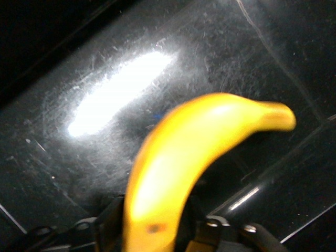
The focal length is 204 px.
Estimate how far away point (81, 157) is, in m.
0.147
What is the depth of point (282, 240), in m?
0.159
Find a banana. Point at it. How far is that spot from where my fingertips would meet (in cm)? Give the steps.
Where the fingertips would meet: at (156, 205), depth ≈ 16.4 cm
Banana: at (184, 163), depth ≈ 10.8 cm
Forward = object depth − fingertip depth = 10.8 − 16.4 = -5.6 cm
Right of the fingertips ≈ 1.8 cm
Down from the fingertips ≈ -4.4 cm
Straight-line distance = √(forward² + right² + down²) = √((-5.6)² + 1.8² + (-4.4)²) = 7.3 cm
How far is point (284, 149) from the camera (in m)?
0.152
